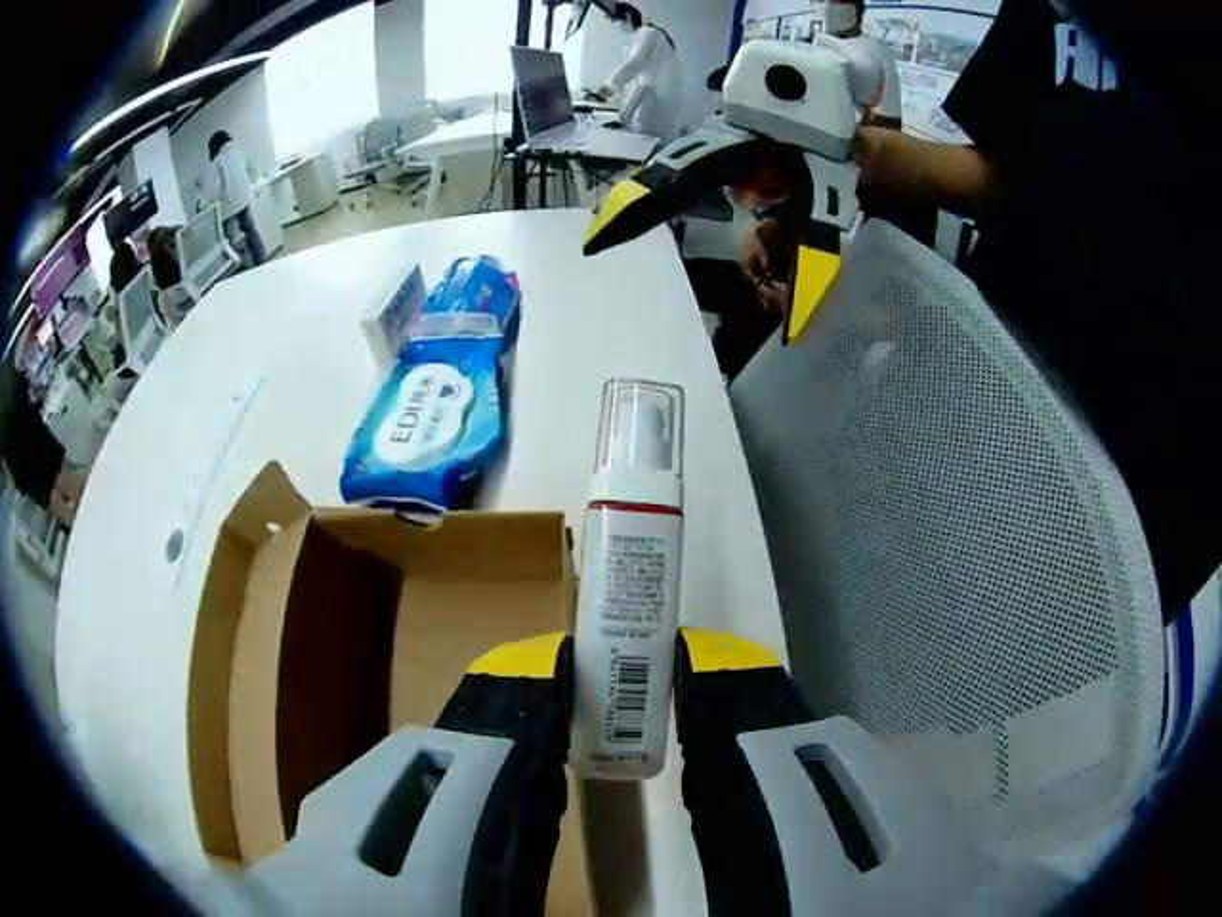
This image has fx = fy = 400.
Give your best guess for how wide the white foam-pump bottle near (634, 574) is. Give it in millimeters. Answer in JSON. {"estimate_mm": 26}
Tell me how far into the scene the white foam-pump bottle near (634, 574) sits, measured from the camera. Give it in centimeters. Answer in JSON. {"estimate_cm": 10.2}
